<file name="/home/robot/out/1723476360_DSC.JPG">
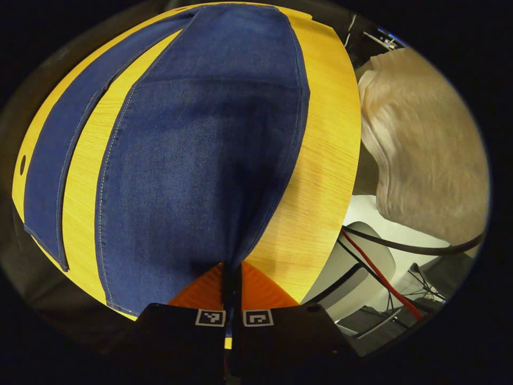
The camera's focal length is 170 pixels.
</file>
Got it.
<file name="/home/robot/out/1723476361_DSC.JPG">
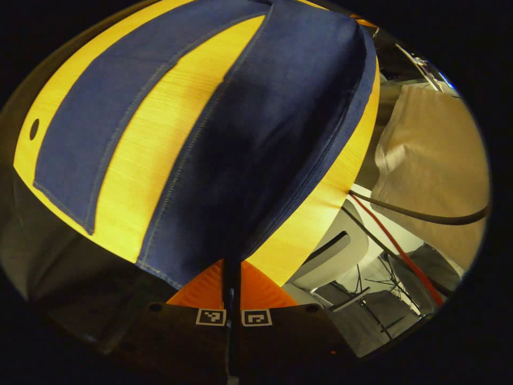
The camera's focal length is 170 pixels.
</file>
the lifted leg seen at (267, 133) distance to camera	18.3 cm
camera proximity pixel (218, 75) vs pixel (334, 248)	pixel (218, 75)
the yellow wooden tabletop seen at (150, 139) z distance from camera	16.5 cm
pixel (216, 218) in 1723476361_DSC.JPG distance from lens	19.3 cm
